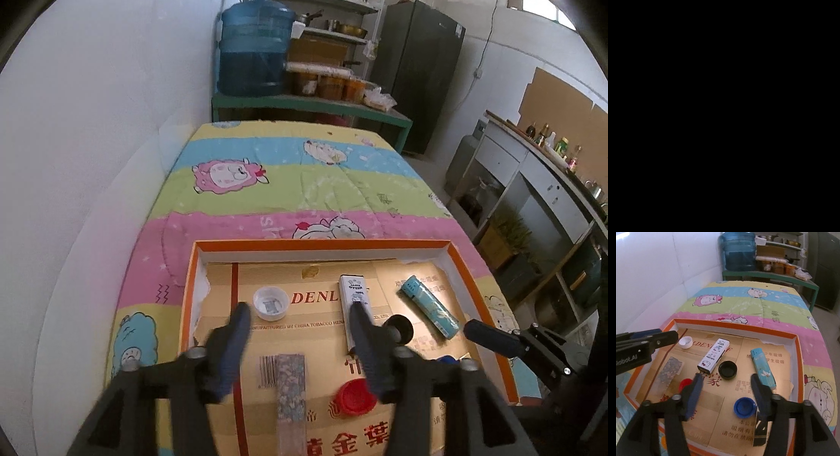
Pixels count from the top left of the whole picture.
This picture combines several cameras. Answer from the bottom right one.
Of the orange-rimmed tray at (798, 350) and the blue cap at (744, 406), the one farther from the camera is the orange-rimmed tray.
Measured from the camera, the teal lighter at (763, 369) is 165 mm away.
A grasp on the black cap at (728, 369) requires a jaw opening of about 30 mm.
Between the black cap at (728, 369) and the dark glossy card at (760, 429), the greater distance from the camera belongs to the black cap.
